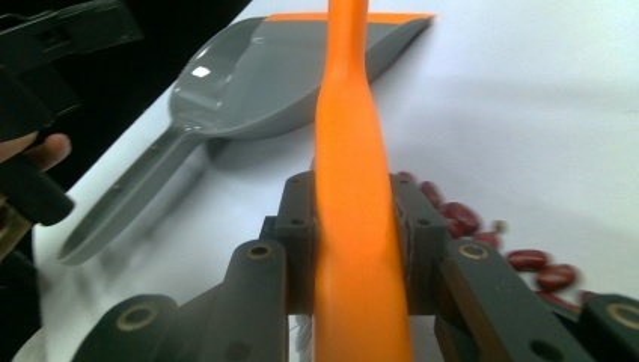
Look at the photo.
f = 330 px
Query: how far is the spot at (312, 248) from the spot at (476, 52) in real life
Use centimeters.
Result: 15.3 cm
Query: Please tell me the depth of the spot at (312, 248) as seen from the camera. Use centimeters.
Result: 7.8 cm
Query: in the picture how much farther away the spot at (600, 113) is than the spot at (353, 263)
Use centimeters.
Result: 4.9 cm
Query: Depth of the spot at (178, 106) from the viewer (centimeters)?
Result: 23.8 cm
Query: what is distance of the spot at (457, 73) to the camera
Use centimeters.
Result: 17.2 cm
Query: Estimate the distance from the camera to the spot at (476, 52). Use centimeters.
Result: 17.3 cm
Query: Please compute the straight-line distance between the spot at (600, 113) and the spot at (353, 263). Use centimeters.
Result: 12.1 cm
Query: If I'm looking through this camera, how far away is the spot at (464, 30) (centimeters)?
Result: 18.6 cm
